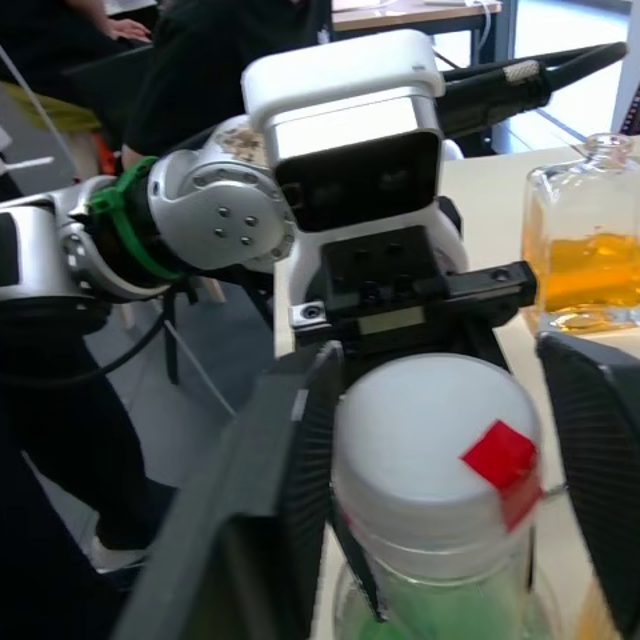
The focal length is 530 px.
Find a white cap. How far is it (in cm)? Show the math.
Position in the image: (439, 432)
Opposite edges: (437, 354), (437, 578)
Size in pixels = 578 - 354 = 224 px
Real size ≈ 4.0 cm
Distance = focal length × real size / size in pixels = 530 × 4.0 / 224 = 9.5 cm
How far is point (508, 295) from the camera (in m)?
0.15
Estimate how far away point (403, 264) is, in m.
0.15
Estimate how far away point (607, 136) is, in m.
0.34
